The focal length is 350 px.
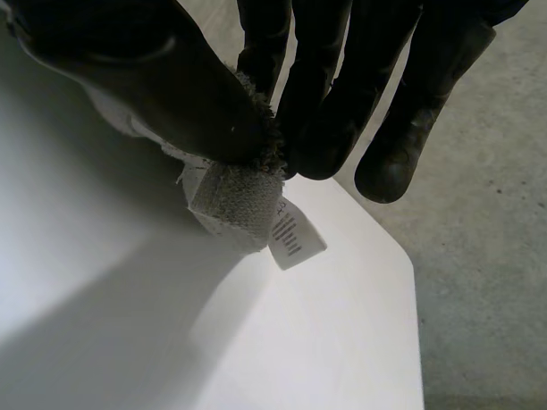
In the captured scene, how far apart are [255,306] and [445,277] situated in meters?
0.575

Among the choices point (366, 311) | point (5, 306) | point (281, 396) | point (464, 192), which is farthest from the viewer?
point (464, 192)

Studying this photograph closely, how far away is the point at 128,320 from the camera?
23.3cm

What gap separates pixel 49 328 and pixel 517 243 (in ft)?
2.509

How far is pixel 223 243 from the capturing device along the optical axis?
1.139ft

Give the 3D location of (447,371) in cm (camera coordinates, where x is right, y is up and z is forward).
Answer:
(41.3, -39.5, 83.2)

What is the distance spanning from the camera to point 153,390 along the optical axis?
0.704 ft

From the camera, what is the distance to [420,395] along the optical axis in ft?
1.393

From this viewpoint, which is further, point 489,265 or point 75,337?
point 489,265

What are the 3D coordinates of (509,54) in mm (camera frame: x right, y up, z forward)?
(388, 248, 574)

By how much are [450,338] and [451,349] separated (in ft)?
0.111

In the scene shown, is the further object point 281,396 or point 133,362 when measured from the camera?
point 281,396

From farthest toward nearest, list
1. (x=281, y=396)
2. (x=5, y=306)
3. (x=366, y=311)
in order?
1. (x=366, y=311)
2. (x=281, y=396)
3. (x=5, y=306)

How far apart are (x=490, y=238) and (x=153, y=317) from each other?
0.676 m

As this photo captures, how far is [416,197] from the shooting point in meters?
0.707

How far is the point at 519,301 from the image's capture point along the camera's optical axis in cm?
71.2

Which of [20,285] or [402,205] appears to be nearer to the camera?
[20,285]

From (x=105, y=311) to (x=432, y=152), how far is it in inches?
24.64

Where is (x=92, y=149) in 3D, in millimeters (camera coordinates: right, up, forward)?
(-165, 51, 319)

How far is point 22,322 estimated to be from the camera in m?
0.194

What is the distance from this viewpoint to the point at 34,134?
287 mm

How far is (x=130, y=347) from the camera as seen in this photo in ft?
0.730

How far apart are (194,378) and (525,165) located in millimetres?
661
